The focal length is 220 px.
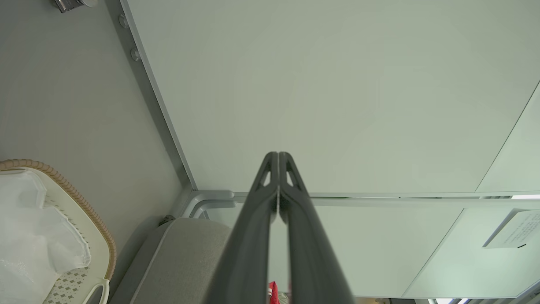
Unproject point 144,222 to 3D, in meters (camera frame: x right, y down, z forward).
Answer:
(-0.430, 0.243, 0.718)

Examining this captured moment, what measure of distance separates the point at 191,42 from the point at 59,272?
642mm

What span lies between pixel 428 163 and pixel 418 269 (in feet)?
2.18

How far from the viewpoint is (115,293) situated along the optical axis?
0.57 meters

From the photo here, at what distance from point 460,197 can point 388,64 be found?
0.63 meters

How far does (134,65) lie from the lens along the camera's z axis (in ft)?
2.42

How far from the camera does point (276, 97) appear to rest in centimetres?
70.0

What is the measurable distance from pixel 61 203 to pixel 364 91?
754mm

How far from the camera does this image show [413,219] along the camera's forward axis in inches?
34.07

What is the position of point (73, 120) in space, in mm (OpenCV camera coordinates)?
(-480, -79, 514)

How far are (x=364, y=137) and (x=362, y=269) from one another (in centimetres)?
77.7

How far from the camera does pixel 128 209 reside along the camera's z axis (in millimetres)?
656

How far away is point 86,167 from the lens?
53.2 centimetres

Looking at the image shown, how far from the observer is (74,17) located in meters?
0.53

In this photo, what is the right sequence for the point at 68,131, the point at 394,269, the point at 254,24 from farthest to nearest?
the point at 394,269, the point at 254,24, the point at 68,131

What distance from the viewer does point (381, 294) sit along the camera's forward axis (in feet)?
3.85

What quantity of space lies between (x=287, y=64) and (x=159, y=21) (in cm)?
38.7

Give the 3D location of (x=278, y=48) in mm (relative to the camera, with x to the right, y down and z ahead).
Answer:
(25, -298, 631)

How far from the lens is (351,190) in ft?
2.76

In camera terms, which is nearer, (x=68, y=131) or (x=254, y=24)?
(x=68, y=131)

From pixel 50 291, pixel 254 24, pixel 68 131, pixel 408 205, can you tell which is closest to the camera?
pixel 50 291

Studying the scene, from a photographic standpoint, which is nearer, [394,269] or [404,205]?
[404,205]
